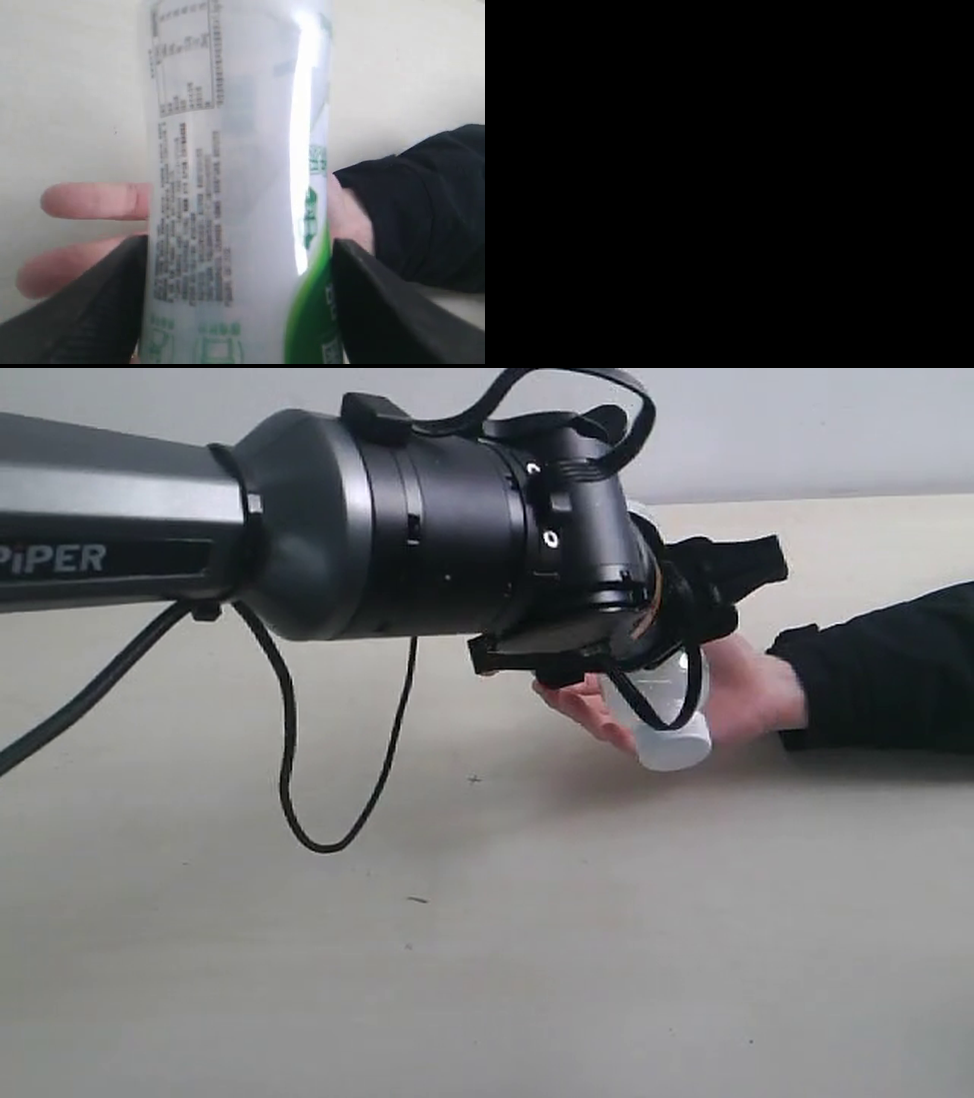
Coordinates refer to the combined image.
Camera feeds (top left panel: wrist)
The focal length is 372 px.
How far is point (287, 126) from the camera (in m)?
0.11
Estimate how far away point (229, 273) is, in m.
0.10
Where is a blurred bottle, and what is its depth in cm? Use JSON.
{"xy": [228, 190], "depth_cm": 10.3}
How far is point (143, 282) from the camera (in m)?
0.11
